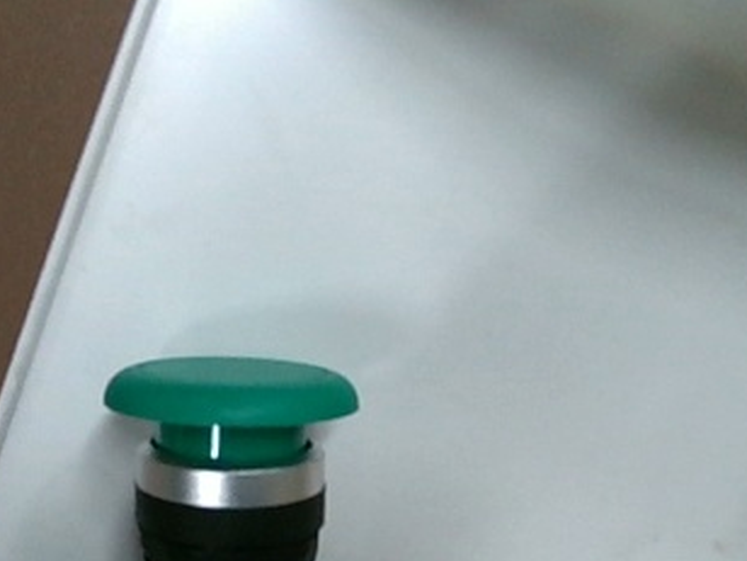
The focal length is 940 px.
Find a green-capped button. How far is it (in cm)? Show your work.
Location: (226, 414)
Endpoints: (117, 412), (352, 412)
Apparent span = 352 − 117 = 235 px
Real span ≈ 3.5 cm
Distance = focal length × real span ÷ apparent span = 940 × 3.5 ÷ 235 = 14.0 cm
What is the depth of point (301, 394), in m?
0.136
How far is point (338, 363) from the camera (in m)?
0.180
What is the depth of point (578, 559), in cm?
19.9
